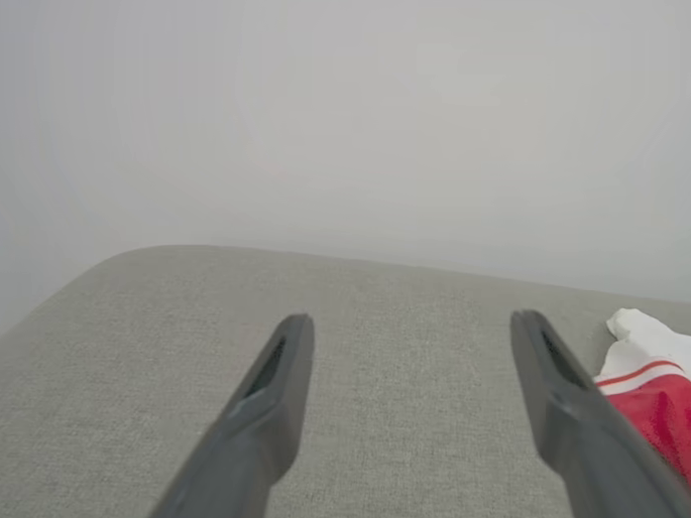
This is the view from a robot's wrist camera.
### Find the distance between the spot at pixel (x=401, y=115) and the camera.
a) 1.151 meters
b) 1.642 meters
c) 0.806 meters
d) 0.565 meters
d) 0.565 meters

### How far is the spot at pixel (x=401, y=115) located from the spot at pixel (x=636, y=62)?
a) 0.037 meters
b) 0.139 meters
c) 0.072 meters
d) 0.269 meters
d) 0.269 meters

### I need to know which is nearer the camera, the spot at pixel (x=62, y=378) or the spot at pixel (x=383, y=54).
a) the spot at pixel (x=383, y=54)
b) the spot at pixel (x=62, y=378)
b) the spot at pixel (x=62, y=378)

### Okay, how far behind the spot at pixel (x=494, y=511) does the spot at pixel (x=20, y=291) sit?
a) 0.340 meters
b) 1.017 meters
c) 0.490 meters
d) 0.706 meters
c) 0.490 meters

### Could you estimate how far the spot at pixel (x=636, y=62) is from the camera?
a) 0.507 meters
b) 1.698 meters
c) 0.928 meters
a) 0.507 meters

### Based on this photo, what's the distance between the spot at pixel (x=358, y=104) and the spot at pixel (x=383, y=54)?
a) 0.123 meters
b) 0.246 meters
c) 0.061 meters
c) 0.061 meters

